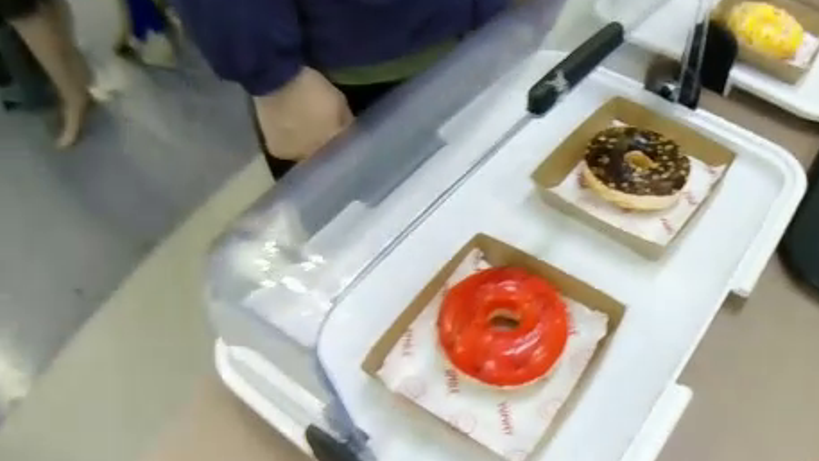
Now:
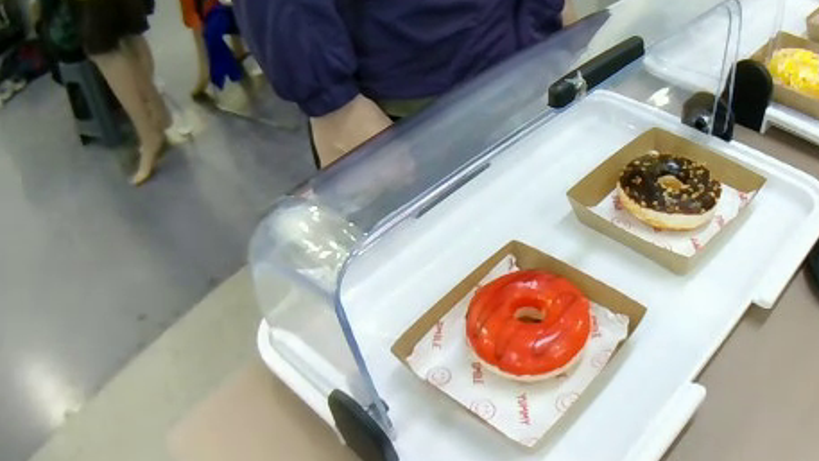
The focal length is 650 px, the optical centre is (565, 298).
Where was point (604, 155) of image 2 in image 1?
[567, 130]
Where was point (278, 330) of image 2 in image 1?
[236, 349]
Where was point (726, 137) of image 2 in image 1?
[692, 105]
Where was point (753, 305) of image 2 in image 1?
[731, 294]
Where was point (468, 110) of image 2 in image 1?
[434, 110]
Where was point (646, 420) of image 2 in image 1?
[630, 423]
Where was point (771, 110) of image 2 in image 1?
[734, 72]
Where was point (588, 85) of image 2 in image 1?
[569, 85]
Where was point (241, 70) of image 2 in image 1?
[163, 20]
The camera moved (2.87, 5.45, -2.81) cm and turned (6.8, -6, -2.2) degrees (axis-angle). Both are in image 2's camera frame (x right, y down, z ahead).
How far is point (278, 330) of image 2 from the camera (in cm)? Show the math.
Same point in image 1: (236, 349)
Lens distortion: too large to triangulate
Estimated depth ≈ 44.3 cm
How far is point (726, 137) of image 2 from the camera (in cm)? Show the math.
Same point in image 1: (692, 105)
Lens distortion: small
Without the rotation = (692, 105) rotated by (-6.8, 6, 2.2) degrees = (766, 189)
Shift in y = 189 - 137 = 52 px
Pixels from centre = 189 - 298 = -109 px
Depth = (focal length * move down - pixels from centre * move ahead) / shift = (650 * 5.45 - (-109) * (-2.81)) / 52 = (3542.5 - 306.29) / 52 = 3236.21 / 52 = 62.2 cm
